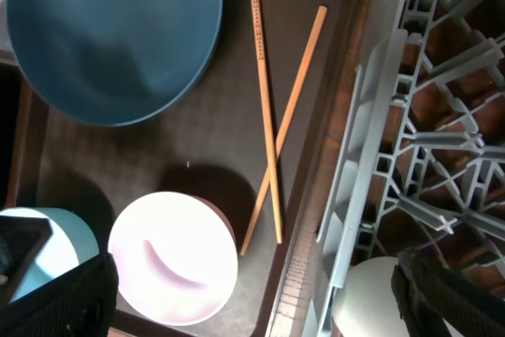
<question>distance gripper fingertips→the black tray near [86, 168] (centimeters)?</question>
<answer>28.8 centimetres</answer>
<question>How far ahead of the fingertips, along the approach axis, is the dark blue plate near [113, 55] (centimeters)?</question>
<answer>25.3 centimetres</answer>
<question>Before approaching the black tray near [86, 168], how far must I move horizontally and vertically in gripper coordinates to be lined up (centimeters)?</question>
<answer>17.6 centimetres to the left, then 6.3 centimetres down</answer>
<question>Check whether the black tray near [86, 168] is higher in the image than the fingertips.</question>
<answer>yes</answer>
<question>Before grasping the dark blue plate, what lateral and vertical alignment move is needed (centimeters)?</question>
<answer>14.1 centimetres to the left, then 4.7 centimetres up</answer>
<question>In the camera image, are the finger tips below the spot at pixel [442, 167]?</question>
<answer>yes</answer>
